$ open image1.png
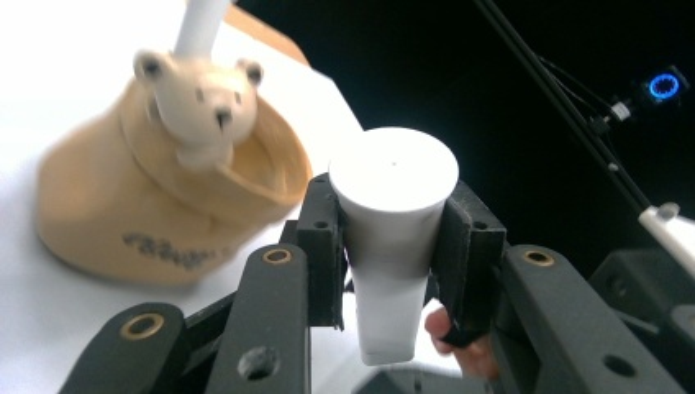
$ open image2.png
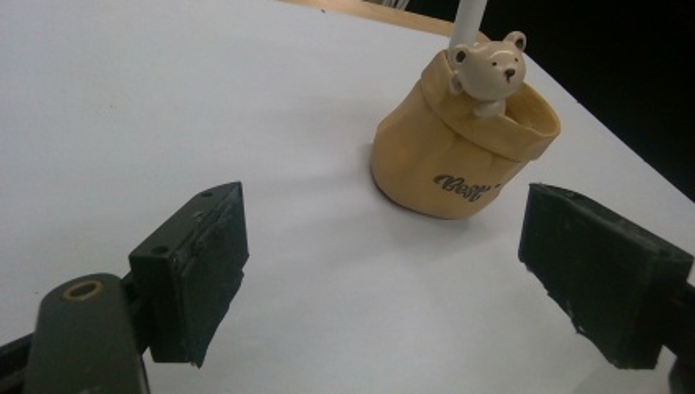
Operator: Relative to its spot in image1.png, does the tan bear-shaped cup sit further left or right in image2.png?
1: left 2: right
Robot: 2
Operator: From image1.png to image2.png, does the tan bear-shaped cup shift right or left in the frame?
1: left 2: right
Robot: 2
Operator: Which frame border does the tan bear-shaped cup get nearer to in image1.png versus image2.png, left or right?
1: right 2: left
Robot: 2
